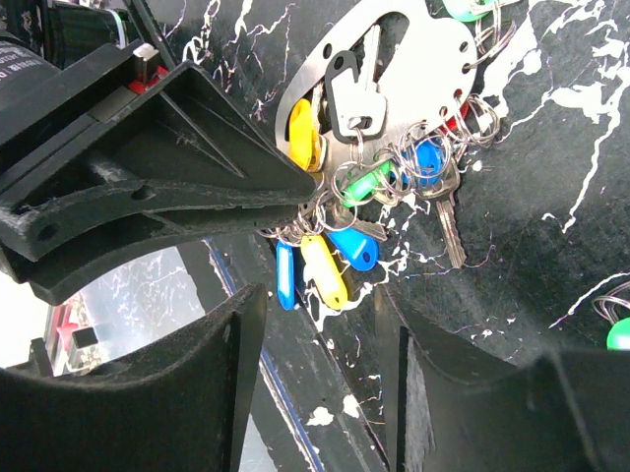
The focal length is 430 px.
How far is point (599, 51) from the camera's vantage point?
0.451ft

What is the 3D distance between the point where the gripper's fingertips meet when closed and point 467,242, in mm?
76

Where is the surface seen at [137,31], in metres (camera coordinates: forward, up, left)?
(0.394, 0.184, 0.160)

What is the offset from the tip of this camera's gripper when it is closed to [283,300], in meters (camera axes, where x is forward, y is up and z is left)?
(0.137, -0.024, 0.022)

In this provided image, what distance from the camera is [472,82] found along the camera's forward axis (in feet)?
0.537

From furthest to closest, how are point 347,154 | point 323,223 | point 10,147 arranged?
1. point 323,223
2. point 347,154
3. point 10,147

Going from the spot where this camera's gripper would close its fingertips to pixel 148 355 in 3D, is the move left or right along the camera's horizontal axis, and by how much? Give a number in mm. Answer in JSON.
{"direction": "left", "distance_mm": 34}

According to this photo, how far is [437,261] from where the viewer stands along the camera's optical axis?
0.197 m

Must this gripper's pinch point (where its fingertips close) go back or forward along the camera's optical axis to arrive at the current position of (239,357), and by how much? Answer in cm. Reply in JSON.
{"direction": "back", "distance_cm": 4.0}

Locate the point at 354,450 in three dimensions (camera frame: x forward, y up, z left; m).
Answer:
(0.266, -0.136, -0.025)

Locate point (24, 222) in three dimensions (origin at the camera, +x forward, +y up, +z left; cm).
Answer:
(13.3, 0.4, 8.7)

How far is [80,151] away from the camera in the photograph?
0.490 ft

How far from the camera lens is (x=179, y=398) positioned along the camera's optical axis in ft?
0.225

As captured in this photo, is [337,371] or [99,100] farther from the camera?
[337,371]

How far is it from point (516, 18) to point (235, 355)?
6.11 inches

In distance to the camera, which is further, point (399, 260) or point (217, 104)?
point (399, 260)

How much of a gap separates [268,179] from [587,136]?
0.416ft

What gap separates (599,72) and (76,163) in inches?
7.13

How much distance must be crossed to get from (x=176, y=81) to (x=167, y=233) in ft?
0.216

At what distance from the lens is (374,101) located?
0.635 feet

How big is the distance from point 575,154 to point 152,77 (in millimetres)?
171

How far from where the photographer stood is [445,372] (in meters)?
0.066

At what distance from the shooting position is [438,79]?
17.0 cm

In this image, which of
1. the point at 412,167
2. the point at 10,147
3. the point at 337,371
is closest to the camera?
the point at 10,147

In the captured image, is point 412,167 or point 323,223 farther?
point 323,223

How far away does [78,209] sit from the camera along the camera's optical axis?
14.6 centimetres

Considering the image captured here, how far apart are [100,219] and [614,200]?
0.182 m
